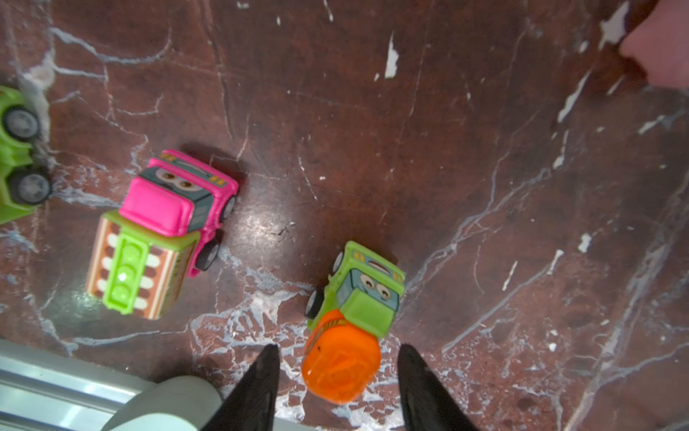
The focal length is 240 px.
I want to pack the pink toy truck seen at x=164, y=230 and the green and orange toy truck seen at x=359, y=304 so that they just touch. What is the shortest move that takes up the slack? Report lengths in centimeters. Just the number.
4.4

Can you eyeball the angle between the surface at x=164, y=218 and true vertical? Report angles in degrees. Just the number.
75

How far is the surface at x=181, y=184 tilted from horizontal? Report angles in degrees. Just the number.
74

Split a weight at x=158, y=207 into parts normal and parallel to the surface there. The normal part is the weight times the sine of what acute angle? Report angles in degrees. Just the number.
75

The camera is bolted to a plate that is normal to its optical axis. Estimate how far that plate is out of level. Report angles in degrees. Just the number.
16

